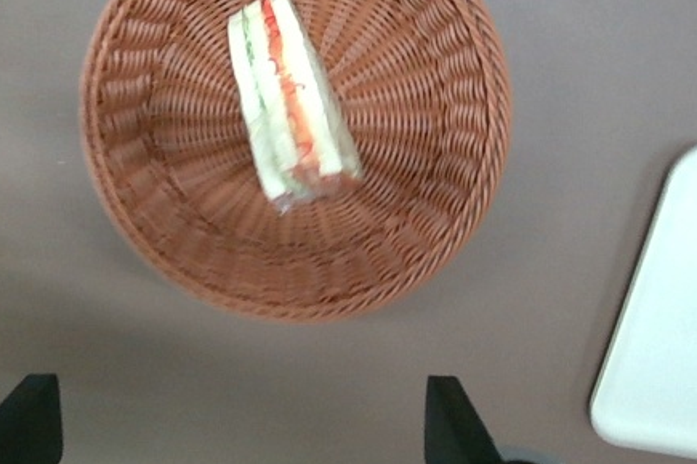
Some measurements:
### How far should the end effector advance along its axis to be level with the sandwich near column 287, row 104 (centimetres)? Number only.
21.9

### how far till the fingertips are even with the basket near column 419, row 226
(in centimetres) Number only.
29.7

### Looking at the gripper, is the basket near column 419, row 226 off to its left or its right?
right

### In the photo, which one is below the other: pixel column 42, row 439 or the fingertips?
pixel column 42, row 439

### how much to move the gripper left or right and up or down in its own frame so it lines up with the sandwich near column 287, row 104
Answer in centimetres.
right 0.9, up 6.5

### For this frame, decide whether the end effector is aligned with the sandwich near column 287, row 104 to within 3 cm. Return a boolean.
false

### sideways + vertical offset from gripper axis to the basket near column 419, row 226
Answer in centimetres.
right 10.6, down 2.7

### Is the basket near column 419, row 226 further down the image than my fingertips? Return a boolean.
false

